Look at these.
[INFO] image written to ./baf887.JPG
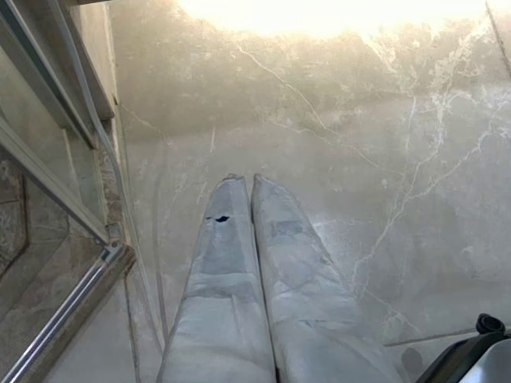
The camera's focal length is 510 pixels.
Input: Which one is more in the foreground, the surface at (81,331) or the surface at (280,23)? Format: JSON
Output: {"answer": "surface at (81,331)"}
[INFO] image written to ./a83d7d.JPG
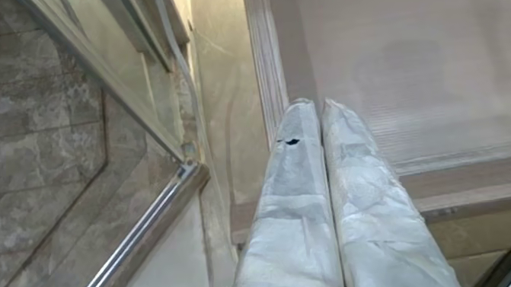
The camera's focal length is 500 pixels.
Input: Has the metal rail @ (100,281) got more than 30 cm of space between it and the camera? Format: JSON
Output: {"answer": true}
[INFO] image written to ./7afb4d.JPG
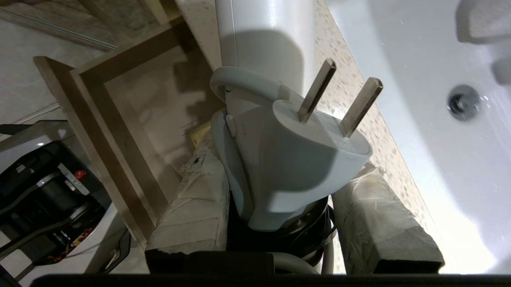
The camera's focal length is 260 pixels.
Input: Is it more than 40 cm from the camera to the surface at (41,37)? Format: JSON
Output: {"answer": true}
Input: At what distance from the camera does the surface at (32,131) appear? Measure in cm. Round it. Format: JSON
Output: {"answer_cm": 79}
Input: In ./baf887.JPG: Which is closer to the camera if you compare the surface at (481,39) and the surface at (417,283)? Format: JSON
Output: {"answer": "surface at (417,283)"}
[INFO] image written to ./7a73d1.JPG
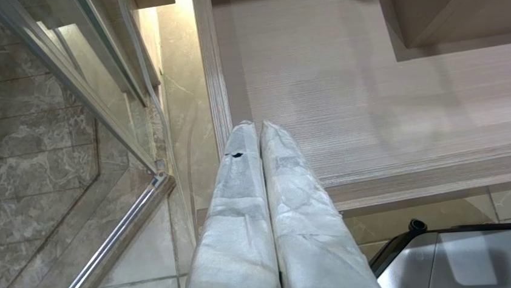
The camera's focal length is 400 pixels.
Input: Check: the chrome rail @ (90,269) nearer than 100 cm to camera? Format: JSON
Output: {"answer": true}
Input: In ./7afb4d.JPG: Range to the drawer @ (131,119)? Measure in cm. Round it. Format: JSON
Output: {"answer_cm": 76}
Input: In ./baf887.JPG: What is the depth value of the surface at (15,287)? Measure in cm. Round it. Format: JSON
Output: {"answer_cm": 52}
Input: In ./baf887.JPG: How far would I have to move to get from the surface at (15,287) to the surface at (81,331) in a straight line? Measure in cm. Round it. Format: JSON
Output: {"answer_cm": 9}
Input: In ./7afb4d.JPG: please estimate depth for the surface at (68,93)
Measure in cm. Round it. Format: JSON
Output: {"answer_cm": 61}
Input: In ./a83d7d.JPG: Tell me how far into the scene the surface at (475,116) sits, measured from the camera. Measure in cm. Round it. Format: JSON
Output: {"answer_cm": 38}
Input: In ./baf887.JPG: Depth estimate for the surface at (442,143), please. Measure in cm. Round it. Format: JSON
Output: {"answer_cm": 63}
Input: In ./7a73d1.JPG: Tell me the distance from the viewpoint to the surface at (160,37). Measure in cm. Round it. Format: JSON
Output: {"answer_cm": 69}
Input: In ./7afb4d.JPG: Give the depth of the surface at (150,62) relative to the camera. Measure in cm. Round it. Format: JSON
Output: {"answer_cm": 75}
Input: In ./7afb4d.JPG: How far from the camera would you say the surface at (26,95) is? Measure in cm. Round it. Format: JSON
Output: {"answer_cm": 89}
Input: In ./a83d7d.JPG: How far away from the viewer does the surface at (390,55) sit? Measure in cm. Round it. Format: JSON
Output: {"answer_cm": 39}
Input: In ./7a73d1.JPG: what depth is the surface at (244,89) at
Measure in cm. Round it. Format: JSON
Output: {"answer_cm": 45}
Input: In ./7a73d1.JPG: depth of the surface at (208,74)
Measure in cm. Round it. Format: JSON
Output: {"answer_cm": 35}
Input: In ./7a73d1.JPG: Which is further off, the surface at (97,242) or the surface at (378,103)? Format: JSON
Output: {"answer": "surface at (97,242)"}
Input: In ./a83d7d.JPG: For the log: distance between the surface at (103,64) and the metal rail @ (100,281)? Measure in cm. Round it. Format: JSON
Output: {"answer_cm": 30}
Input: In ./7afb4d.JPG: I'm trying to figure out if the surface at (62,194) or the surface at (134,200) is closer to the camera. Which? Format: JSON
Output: {"answer": "surface at (134,200)"}
